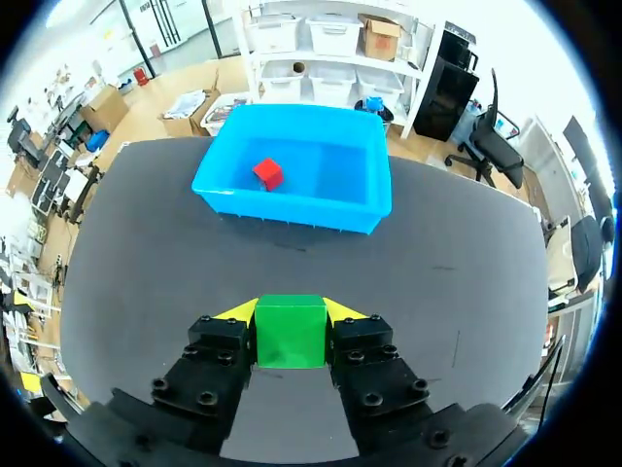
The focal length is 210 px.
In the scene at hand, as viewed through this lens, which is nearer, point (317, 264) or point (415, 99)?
point (317, 264)

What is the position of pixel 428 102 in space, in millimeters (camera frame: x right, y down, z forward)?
(916, -893, 1053)

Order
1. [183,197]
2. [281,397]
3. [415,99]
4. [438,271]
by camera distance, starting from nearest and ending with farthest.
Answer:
[281,397]
[438,271]
[183,197]
[415,99]

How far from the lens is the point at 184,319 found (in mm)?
218

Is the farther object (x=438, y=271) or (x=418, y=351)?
(x=438, y=271)

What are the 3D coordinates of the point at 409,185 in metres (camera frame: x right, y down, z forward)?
(0.168, -0.065, 0.279)

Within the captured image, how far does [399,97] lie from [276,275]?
1622 mm

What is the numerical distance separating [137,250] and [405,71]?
4.578ft

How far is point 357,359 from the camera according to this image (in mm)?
62

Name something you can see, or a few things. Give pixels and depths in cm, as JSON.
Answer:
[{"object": "blue box", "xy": [362, 208], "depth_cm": 19.2}, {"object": "red cube", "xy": [267, 174], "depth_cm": 26.0}, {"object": "green cube", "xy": [290, 332], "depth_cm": 8.6}]

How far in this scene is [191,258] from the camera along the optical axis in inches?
9.98

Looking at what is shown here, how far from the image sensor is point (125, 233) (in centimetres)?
26.8

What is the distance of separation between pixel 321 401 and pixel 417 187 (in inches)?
12.75

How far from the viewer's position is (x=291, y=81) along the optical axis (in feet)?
3.501

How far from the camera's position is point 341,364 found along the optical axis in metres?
0.062

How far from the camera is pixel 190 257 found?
0.254 meters

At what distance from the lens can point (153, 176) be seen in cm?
31.7

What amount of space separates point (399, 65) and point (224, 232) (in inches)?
49.64
